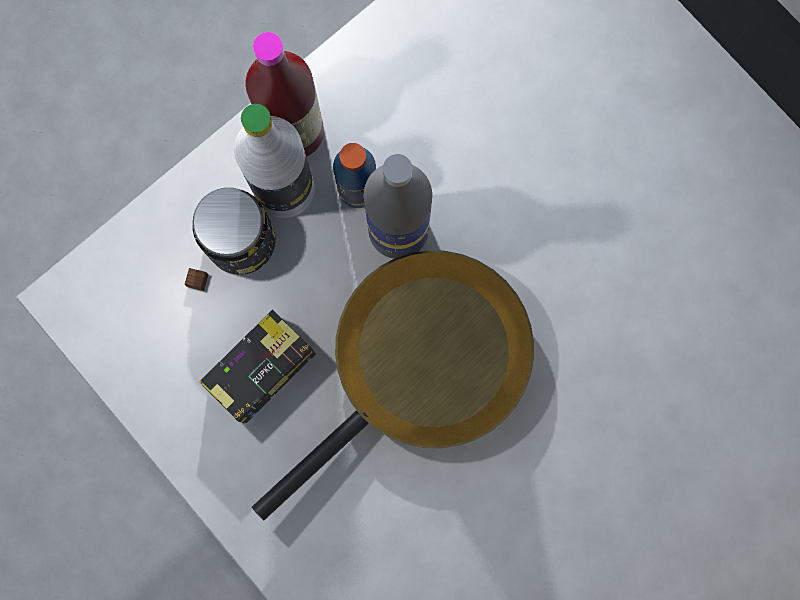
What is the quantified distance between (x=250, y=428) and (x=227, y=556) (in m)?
0.859

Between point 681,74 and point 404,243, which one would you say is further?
point 681,74

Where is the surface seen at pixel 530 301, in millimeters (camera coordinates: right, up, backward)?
(163, -2, -1471)

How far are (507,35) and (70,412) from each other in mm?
1213

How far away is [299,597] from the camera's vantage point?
1.419m

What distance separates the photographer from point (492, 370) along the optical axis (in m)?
1.454

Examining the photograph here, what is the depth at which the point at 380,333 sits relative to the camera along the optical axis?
1.461m

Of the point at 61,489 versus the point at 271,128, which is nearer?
the point at 271,128

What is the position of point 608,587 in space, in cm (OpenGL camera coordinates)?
(25.1, -34.7, -142.0)

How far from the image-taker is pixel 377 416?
1.423 metres

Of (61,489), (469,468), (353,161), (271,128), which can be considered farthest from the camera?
(61,489)

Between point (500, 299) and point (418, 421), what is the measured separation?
7.11 inches

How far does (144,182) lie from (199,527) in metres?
0.684

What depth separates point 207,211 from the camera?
1367 mm

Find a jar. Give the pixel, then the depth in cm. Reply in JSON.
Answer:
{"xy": [234, 230], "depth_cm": 136.4}

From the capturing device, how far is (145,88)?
236.3 cm

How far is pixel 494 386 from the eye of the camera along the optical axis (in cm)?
145.1

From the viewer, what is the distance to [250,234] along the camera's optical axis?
4.473 ft
